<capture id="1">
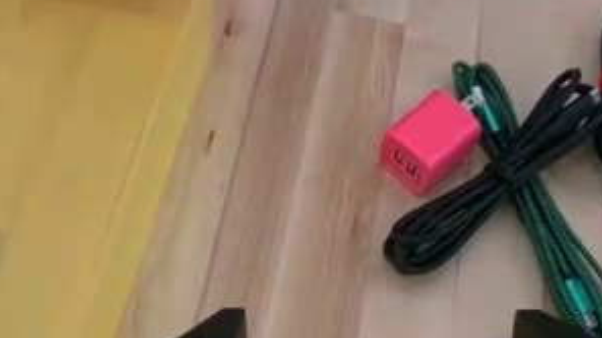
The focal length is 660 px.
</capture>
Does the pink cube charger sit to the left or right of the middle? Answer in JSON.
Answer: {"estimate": "right"}
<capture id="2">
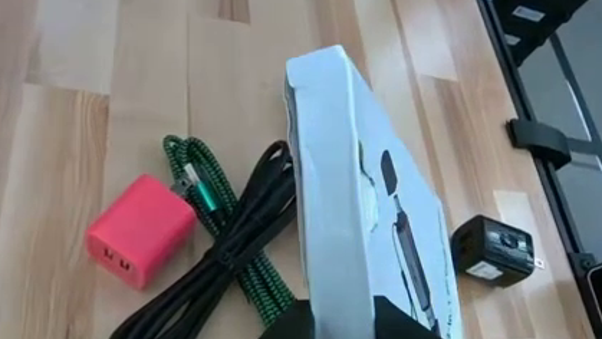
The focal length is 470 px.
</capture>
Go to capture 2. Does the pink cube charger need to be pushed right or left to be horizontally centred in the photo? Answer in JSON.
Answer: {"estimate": "right"}
